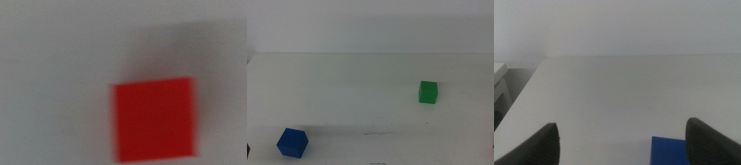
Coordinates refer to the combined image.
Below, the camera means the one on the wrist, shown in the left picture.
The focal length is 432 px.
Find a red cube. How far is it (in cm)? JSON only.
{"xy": [153, 118], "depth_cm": 25.1}
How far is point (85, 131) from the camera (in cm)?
30.6
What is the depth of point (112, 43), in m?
0.31
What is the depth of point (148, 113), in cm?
25.1
